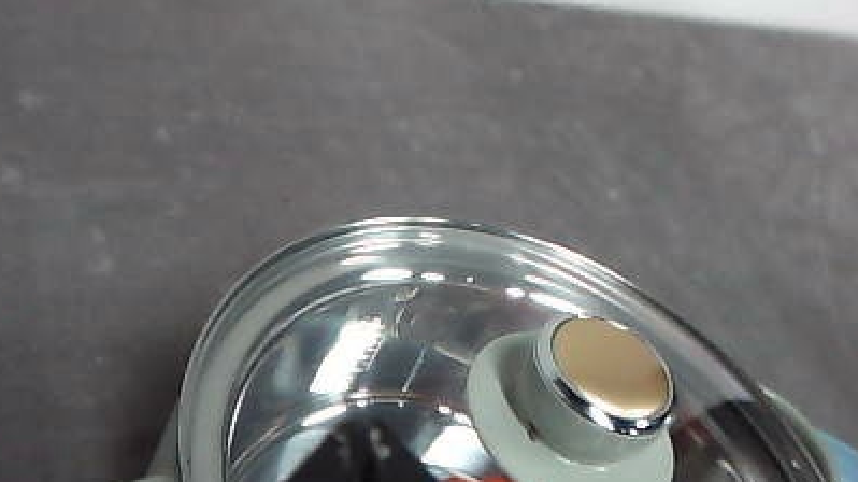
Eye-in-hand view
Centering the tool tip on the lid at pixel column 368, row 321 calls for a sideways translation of 0.1 inches right.
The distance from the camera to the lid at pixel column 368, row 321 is 15.2 inches.
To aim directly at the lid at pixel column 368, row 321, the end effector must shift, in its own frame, down.
